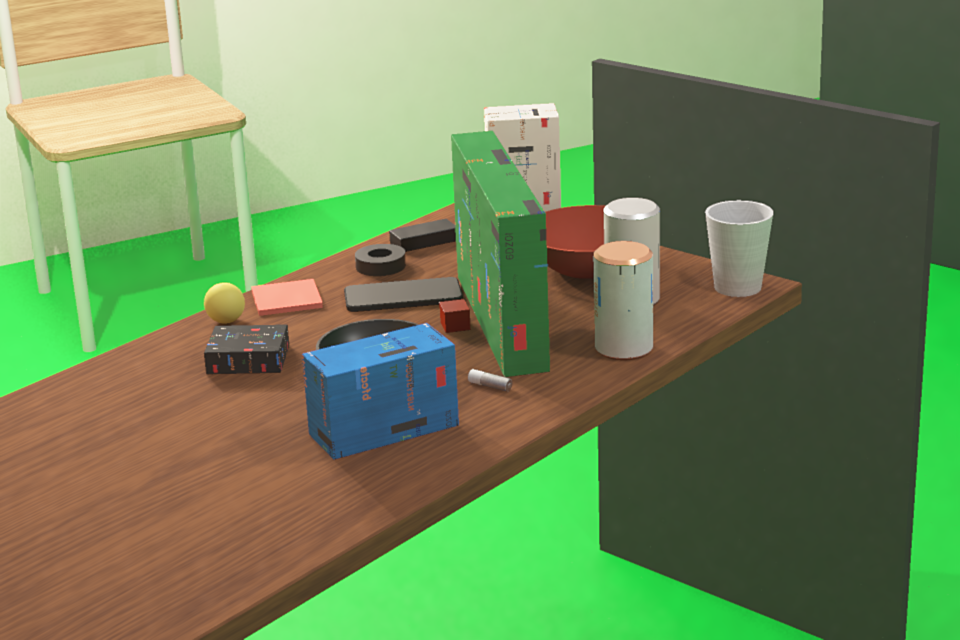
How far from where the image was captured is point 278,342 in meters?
2.048

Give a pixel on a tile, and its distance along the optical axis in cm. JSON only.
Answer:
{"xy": [286, 297], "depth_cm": 222.0}

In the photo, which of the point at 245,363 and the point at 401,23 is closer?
the point at 245,363

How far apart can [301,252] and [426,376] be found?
2550mm

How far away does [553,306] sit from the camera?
2179mm

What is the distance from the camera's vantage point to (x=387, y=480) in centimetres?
179.8

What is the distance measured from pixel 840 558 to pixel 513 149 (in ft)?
2.798

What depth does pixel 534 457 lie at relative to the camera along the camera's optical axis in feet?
6.144

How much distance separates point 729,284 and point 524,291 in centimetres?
33.1

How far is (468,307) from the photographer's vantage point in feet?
6.954

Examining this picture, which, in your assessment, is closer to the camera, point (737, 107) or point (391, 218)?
point (737, 107)

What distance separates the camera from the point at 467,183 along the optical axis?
83.08 inches

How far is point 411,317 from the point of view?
2.166 metres

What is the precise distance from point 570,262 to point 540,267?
0.254 m

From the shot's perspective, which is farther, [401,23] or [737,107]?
[401,23]

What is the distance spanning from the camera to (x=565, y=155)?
495.8 centimetres

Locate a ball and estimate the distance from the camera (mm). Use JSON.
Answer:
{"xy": [224, 303], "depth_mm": 2143}

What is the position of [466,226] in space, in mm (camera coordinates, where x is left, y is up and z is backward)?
(16, 112, -2155)

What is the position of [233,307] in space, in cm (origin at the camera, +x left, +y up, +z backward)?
(29.5, 1.5, -214.8)
